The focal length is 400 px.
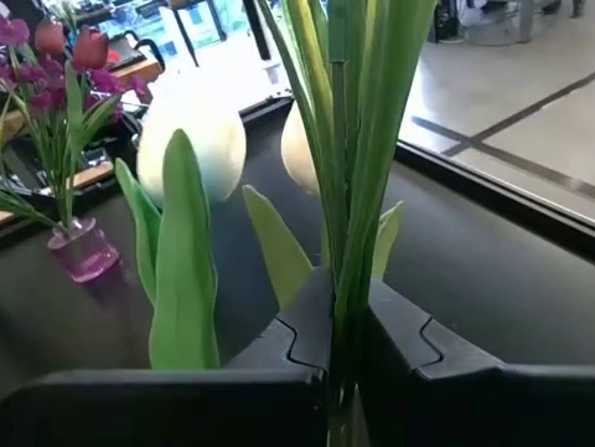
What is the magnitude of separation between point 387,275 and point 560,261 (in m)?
0.17

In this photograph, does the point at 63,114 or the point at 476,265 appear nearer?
the point at 476,265

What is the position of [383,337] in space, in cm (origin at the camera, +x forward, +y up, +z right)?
(7.1, -2.0, 1.5)

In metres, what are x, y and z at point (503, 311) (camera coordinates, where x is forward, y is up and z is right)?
(0.363, -0.080, 0.189)

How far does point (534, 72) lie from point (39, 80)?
2763 millimetres

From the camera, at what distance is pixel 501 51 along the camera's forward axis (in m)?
2.82

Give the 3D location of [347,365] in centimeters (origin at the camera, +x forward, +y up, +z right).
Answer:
(8.9, -3.1, 1.1)

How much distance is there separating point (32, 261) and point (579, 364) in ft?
2.43

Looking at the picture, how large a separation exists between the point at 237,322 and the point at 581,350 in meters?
0.32

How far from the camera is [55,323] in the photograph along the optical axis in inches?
20.48

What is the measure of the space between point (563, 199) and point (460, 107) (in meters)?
0.98

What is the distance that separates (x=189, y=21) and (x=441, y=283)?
14.873ft

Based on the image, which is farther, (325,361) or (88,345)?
(88,345)

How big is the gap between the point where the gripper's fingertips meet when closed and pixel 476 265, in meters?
0.35

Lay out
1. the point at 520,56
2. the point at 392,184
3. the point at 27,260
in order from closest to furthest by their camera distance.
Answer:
the point at 392,184 < the point at 27,260 < the point at 520,56

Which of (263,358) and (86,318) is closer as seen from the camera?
(263,358)

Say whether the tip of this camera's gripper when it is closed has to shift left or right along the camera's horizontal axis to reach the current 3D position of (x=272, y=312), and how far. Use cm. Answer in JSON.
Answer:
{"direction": "left", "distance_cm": 4.1}

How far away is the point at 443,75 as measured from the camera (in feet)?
9.11

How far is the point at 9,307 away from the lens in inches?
22.77

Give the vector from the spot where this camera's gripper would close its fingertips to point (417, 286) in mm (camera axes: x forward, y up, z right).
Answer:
(304, -47, 110)

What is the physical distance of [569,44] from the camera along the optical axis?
8.526 feet

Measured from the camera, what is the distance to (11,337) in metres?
0.52

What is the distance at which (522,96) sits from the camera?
7.414 ft

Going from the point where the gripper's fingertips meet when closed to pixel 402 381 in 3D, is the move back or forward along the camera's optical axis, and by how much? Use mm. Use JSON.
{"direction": "back", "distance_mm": 46}

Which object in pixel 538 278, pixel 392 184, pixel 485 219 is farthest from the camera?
pixel 392 184

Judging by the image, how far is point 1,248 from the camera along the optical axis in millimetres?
727

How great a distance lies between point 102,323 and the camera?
1.632 feet
